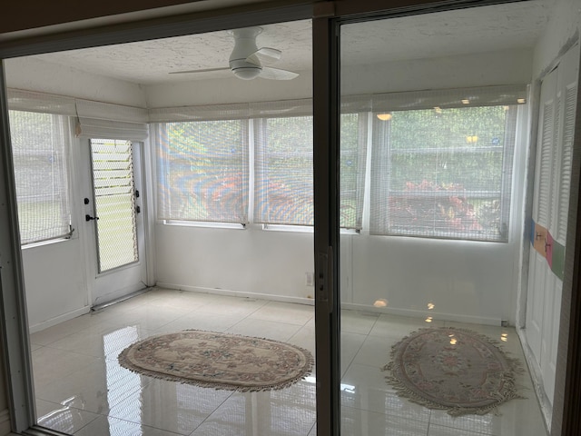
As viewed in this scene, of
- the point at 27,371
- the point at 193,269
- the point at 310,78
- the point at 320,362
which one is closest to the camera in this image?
the point at 320,362

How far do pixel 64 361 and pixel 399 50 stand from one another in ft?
10.7

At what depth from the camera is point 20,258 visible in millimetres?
2486

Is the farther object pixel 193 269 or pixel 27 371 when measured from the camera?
pixel 193 269

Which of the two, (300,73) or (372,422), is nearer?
(372,422)

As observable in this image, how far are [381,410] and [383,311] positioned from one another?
450mm

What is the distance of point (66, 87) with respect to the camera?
4.25 metres

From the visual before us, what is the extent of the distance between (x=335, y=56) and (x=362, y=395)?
1.43m

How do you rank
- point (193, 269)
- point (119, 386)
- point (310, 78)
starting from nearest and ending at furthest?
1. point (119, 386)
2. point (310, 78)
3. point (193, 269)

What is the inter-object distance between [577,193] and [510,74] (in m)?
0.53

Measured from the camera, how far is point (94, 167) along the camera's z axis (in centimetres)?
464

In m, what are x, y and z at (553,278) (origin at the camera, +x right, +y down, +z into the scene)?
(1.11, 0.26, 1.92)

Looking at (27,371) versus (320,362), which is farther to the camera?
(27,371)

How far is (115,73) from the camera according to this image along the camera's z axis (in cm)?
456

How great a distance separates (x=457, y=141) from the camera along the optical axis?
174 cm

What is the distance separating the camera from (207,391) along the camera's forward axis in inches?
119

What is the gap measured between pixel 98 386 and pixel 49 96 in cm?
254

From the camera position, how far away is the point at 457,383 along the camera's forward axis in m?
1.95

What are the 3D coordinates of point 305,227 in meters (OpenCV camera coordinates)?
(0.16, 0.10, 4.77)

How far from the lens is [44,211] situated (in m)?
4.09

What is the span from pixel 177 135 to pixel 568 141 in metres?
4.21

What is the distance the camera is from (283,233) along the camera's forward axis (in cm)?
479

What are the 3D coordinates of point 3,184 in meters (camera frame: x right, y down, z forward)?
(-1.52, -0.18, 2.40)
